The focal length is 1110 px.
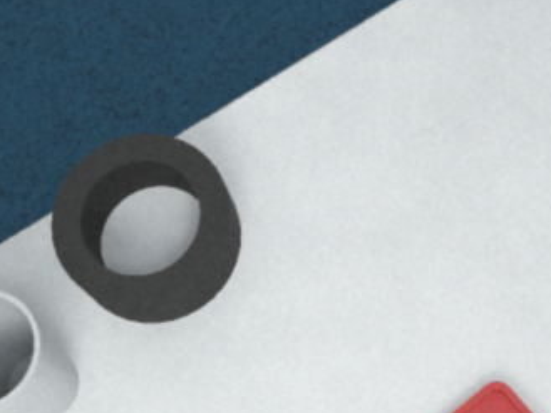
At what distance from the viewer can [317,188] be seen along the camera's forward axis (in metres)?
0.741

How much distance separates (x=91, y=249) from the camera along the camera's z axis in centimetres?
71.1

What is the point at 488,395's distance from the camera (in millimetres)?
679

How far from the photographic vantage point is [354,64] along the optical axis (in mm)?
768
